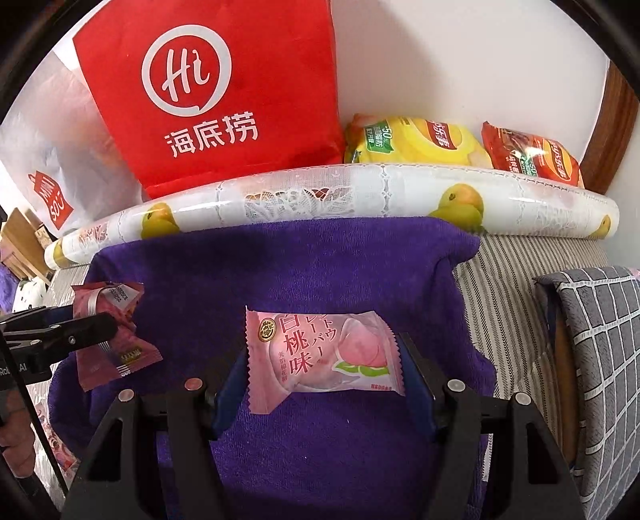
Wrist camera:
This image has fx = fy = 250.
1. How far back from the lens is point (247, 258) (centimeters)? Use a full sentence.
The estimated depth of point (247, 258) from the camera is 18.2 cm.
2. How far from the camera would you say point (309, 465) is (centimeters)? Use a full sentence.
From the lens, point (309, 465) is about 10.9 cm away.
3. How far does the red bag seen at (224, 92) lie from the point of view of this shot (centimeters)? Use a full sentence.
The estimated depth of the red bag seen at (224, 92) from the camera is 13.8 cm.
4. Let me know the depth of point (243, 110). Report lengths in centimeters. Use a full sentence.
The z-distance from the camera to point (243, 110) is 15.4 cm.
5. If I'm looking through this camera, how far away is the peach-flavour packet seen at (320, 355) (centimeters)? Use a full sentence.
Looking through the camera, the peach-flavour packet seen at (320, 355) is about 9.6 cm away.
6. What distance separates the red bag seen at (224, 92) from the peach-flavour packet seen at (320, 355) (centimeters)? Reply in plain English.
Straight-line distance, the red bag seen at (224, 92) to the peach-flavour packet seen at (320, 355): 19.0 cm.
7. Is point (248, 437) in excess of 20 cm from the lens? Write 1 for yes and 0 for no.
0
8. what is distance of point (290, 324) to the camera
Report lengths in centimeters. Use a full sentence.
Point (290, 324) has a depth from the camera of 10.9 cm.
